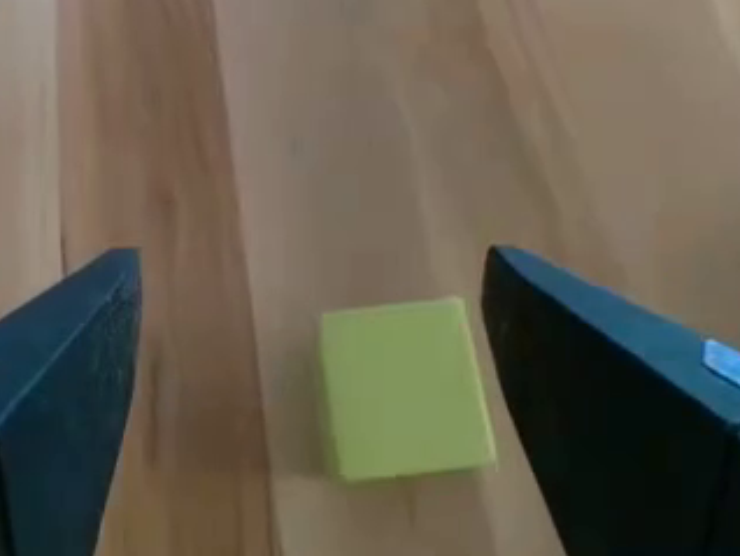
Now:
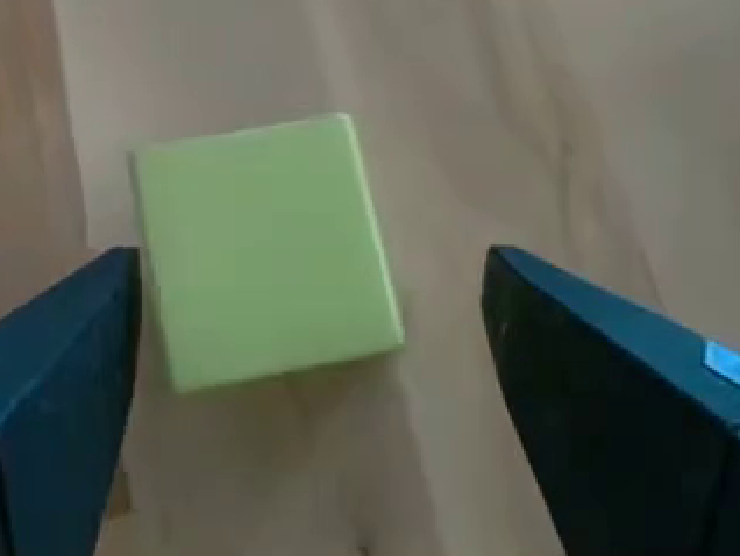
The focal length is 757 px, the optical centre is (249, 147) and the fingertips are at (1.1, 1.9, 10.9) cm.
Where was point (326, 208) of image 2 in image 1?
[447, 369]
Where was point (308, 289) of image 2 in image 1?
[434, 422]
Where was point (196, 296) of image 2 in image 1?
[360, 423]
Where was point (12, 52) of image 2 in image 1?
[208, 225]
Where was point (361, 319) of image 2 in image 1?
[466, 443]
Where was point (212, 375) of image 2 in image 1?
[367, 472]
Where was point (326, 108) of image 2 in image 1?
[438, 293]
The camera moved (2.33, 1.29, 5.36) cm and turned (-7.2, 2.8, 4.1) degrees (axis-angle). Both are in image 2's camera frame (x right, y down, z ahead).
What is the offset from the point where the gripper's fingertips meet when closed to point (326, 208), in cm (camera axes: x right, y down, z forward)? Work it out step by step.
Match in image 1: (447, 369)
Lens distortion: small
Corrected for the turn = (447, 369) rotated by (7.2, -2.8, -4.1) degrees = (415, 254)
Shift in x = 415 - 326 = 89 px
Pixels from centre = 415 - 249 = 166 px
Depth = (focal length × move right - pixels from centre × move ahead) / shift = (757 × 2.33 - 166 × 5.36) / 89 = (1763.81 - 889.76) / 89 = 874.05 / 89 = 9.8 cm
Right of the camera = (x - centre x) × depth / focal length = (326 - 249) × 9.8 / 757 = 1.0 cm
Down from the camera = (y - centre y) × depth / focal length = (208 - 147) × 9.8 / 757 = 0.8 cm
Offset = (right, down, depth) - fingertips = (1.0, 0.8, 9.8) - (1.1, 1.9, 10.9) = (-0.1, -1.1, -1.1) cm
Between the fingers? maybe
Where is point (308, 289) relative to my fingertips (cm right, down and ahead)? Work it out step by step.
Match in image 1: (434, 422)
Lens distortion: small
Corrected for the turn = (434, 422) rotated by (7.2, -2.8, -4.1) degrees = (404, 304)
Shift in x = 404 - 308 = 96 px
Pixels from centre = 404 - 249 = 155 px
Depth = (focal length × move right - pixels from centre × move ahead) / shift = (757 × 2.33 - 155 × 5.36) / 96 = (1763.81 - 830.8) / 96 = 933.01 / 96 = 9.7 cm
Right of the camera = (x - centre x) × depth / focal length = (308 - 249) × 9.7 / 757 = 0.8 cm
Down from the camera = (y - centre y) × depth / focal length = (289 - 147) × 9.7 / 757 = 1.8 cm
Offset = (right, down, depth) - fingertips = (0.8, 1.8, 9.7) - (1.1, 1.9, 10.9) = (-0.3, -0.1, -1.2) cm
Between the fingers? yes
